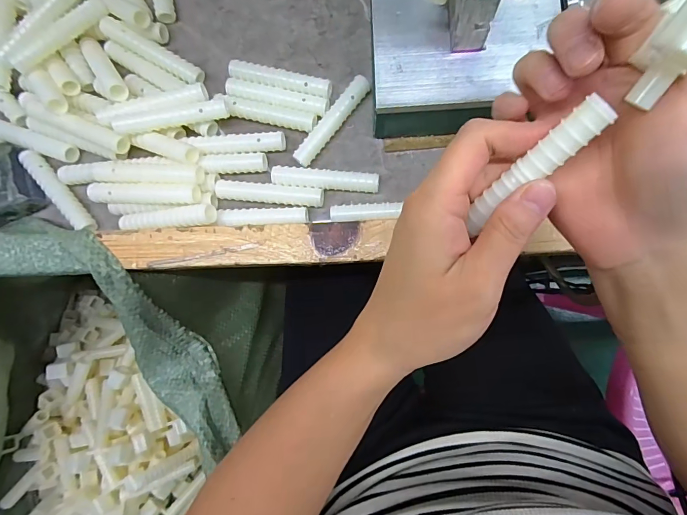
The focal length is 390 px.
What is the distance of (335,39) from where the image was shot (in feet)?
1.01

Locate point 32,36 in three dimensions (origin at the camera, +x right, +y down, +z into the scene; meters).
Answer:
(-0.227, -0.163, 0.301)

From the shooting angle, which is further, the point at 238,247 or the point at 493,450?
the point at 493,450

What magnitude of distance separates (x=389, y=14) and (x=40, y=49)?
26.1cm

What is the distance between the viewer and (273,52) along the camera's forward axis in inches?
12.36

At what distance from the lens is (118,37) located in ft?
1.01

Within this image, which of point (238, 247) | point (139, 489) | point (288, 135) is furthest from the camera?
point (139, 489)

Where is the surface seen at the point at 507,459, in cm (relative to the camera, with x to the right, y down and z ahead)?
(13.6, 16.6, 30.7)

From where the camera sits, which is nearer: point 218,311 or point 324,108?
point 324,108

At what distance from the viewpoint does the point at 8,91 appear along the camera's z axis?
320mm

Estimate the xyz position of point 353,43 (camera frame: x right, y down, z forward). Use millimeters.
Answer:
(9, -169, 305)

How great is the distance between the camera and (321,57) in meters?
0.31

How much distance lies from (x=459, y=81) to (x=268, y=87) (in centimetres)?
14.4

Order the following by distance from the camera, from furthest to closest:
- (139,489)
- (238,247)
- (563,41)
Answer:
(139,489)
(238,247)
(563,41)

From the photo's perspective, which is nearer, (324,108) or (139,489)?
(324,108)

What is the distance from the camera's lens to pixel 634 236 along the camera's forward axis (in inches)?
6.19

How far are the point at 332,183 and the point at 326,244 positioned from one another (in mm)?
48

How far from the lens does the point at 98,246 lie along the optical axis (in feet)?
0.94

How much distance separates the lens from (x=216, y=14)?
323 mm

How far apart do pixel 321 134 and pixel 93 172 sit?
0.549 ft

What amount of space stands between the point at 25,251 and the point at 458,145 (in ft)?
1.01

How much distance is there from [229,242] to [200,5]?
0.20 m

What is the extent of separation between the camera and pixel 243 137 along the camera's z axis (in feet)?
0.98
